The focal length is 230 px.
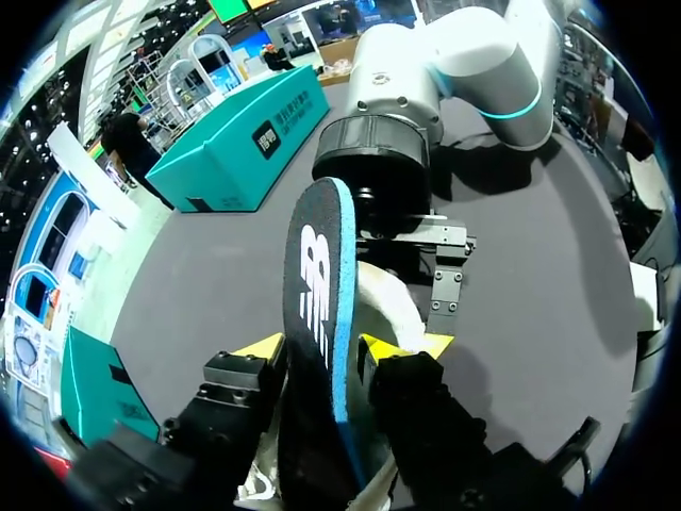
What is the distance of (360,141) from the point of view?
10.0 centimetres

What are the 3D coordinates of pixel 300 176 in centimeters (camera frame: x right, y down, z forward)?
(-5.4, -13.3, 36.3)

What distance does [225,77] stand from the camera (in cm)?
388.2

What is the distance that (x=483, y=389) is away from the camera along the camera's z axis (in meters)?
0.13

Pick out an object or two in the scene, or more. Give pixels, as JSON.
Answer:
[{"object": "insole", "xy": [314, 309]}]

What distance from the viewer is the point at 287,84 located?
0.34m

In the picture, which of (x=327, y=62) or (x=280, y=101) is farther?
(x=327, y=62)

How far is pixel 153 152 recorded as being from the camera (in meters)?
1.38

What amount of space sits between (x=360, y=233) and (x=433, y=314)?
7.6cm

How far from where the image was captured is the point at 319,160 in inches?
4.44

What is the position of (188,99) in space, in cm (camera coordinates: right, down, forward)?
(-335.1, -361.5, 349.8)

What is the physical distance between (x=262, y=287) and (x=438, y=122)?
259 mm

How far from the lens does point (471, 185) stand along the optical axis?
9.63 inches

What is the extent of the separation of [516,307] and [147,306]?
1.901 feet

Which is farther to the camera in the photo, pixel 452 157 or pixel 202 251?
pixel 202 251

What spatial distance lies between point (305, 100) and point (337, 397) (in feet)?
1.68

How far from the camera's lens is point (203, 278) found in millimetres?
311

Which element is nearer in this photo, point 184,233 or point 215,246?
point 215,246
